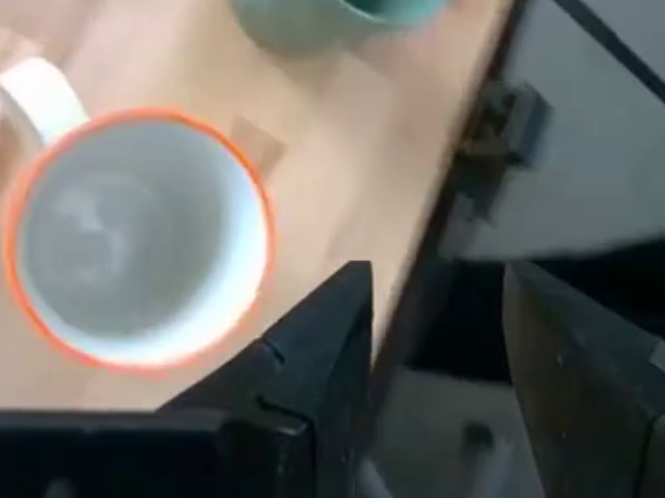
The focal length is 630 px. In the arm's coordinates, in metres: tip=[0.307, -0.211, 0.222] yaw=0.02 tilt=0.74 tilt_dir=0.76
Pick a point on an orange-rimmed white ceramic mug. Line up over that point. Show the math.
Orange-rimmed white ceramic mug: pixel (135, 238)
Where the gripper would land: (156, 270)
Offset right in the image ~ -0.007 m
Offset up in the image ~ 0.015 m
Image right, in the arm's axes = (cos(yaw), sin(yaw)) = (cos(0.02), sin(0.02)) = (1.000, 0.020)
Image up, in the arm's axes = (-sin(yaw), cos(yaw)) = (-0.020, 1.000)
Move = offset right * image right + offset up * image up = -0.007 * (1.000, 0.020) + 0.015 * (-0.020, 1.000) = (-0.007, 0.015) m
Goal = tip + move = (0.307, -0.211) + (-0.007, 0.015) = (0.300, -0.196) m
Distance to move = sqrt((-0.007)**2 + 0.015**2) = 0.017 m
Lined up already (within 0.02 m)? 0.017 < 0.02, so yes
